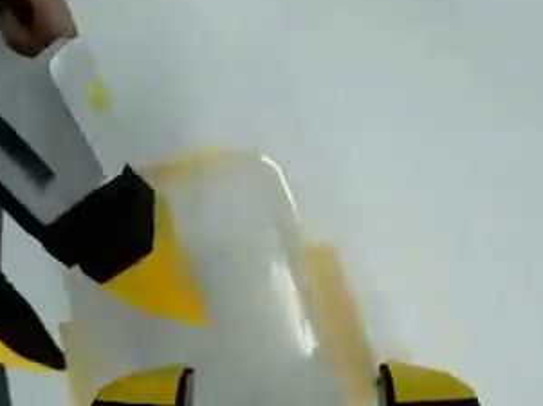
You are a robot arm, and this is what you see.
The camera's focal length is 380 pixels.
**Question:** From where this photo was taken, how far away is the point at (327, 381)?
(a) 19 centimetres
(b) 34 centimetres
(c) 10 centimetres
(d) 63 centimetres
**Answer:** (a) 19 centimetres

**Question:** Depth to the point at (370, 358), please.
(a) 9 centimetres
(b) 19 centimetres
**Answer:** (b) 19 centimetres

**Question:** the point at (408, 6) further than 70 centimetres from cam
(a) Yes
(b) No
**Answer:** (b) No

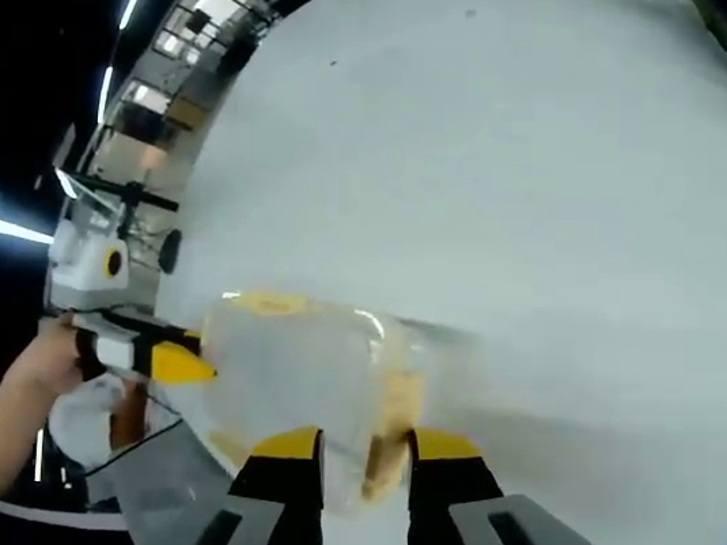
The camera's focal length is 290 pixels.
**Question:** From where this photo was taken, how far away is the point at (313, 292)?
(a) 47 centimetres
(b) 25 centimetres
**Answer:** (b) 25 centimetres

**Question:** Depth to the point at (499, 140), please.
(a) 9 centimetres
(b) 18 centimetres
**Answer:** (b) 18 centimetres

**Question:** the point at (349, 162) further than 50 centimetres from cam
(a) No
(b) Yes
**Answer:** (a) No

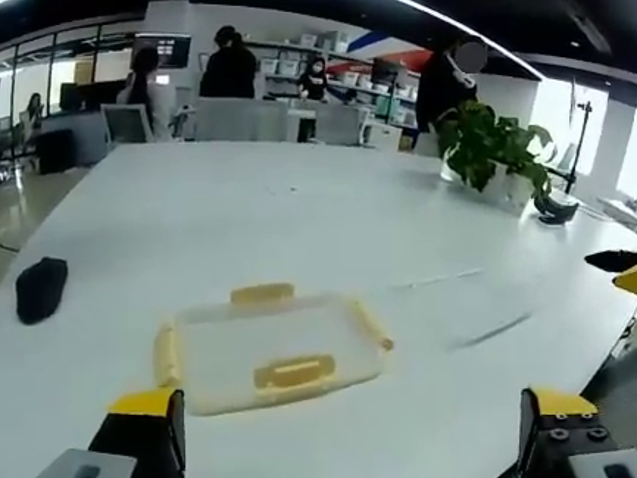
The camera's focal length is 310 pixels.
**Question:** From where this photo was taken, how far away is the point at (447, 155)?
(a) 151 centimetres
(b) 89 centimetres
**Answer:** (b) 89 centimetres

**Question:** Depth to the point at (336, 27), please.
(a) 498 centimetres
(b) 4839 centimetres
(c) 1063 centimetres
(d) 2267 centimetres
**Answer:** (a) 498 centimetres

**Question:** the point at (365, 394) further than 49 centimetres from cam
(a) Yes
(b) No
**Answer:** (b) No

